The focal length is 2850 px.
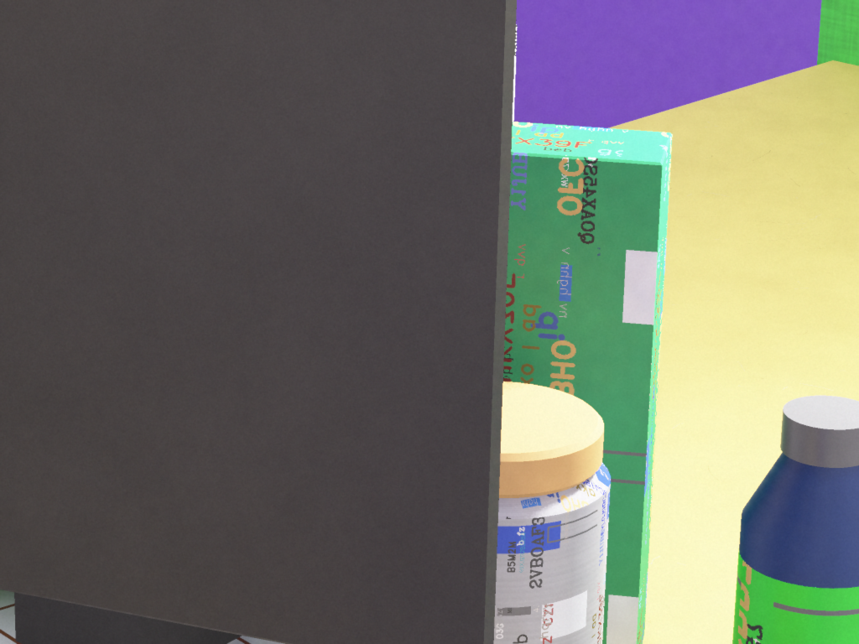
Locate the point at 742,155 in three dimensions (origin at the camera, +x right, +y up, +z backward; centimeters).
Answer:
(17.9, 9.5, -163.0)

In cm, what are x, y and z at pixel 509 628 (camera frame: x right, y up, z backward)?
(2.5, -9.6, -89.1)

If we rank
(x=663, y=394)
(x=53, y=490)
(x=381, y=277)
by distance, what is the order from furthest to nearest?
(x=663, y=394)
(x=53, y=490)
(x=381, y=277)

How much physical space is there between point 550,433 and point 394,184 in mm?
225

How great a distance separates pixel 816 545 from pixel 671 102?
3481 mm

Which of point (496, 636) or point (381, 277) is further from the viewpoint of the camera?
point (496, 636)

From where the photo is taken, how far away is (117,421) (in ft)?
2.402

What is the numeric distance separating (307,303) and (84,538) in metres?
0.097

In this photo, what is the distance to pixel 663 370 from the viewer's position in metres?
1.295

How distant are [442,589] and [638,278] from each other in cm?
25.7

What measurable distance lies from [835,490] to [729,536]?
222 mm

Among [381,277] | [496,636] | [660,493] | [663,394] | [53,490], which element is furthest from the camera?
[663,394]

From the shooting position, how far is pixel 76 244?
2.362 feet

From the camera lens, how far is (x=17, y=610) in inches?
39.81

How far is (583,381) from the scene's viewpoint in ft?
3.162

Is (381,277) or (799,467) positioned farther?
(799,467)

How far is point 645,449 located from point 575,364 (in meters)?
0.038

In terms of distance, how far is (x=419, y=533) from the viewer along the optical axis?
2.333 ft

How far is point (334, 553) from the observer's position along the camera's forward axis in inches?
28.40

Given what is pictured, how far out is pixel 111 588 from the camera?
0.749 metres

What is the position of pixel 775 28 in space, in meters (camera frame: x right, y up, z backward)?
(0.585, 0.496, -4.816)

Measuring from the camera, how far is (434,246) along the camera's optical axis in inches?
26.97
